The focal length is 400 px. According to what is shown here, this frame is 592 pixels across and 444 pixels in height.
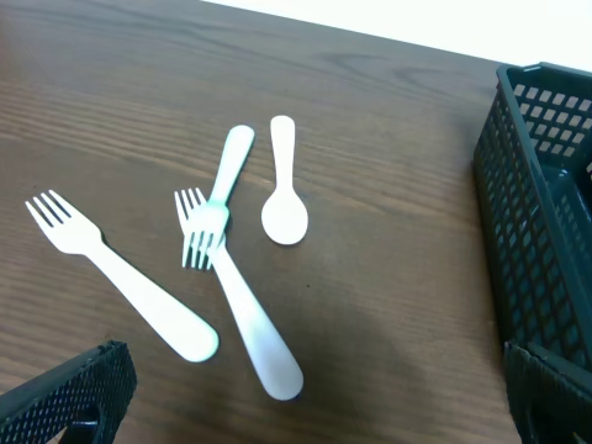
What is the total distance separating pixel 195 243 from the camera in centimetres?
26.4

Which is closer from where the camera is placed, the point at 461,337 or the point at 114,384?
the point at 114,384

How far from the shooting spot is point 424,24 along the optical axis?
53.2 cm

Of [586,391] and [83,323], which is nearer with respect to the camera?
[586,391]

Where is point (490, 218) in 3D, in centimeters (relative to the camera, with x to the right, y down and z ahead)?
(15.2, -0.2, 30.5)

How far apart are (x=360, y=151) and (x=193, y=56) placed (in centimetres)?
22.8

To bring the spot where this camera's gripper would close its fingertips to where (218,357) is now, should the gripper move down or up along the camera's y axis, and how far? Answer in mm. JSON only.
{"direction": "down", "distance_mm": 42}

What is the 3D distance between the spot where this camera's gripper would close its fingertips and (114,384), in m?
0.044

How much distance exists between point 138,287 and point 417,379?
0.174m

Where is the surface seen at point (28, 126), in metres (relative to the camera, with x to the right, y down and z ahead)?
(-0.222, -0.080, 0.341)

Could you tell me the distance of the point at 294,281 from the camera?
26.6 cm

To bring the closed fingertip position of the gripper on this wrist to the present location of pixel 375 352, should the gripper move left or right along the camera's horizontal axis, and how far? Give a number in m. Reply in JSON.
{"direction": "right", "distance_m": 0.044}

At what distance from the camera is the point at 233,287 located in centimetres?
25.3

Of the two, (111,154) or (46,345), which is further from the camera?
(111,154)

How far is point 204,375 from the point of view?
219 millimetres

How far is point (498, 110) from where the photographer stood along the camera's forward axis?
1.062 feet

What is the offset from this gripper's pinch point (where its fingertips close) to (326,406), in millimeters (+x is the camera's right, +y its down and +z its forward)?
(13, 66, 120)

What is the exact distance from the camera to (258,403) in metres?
0.212

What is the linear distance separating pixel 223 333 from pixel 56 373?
0.165m

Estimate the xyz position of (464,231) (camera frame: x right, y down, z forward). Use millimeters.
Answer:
(135, 7, 315)

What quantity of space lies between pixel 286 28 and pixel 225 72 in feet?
0.488

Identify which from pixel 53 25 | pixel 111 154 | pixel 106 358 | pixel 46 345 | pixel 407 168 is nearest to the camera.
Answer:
pixel 106 358

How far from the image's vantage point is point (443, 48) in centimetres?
55.0

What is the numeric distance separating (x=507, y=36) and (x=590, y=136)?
24.8 cm

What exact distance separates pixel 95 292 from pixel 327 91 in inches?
12.01

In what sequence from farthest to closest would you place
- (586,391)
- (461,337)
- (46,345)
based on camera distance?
(461,337), (46,345), (586,391)

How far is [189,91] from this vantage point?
402mm
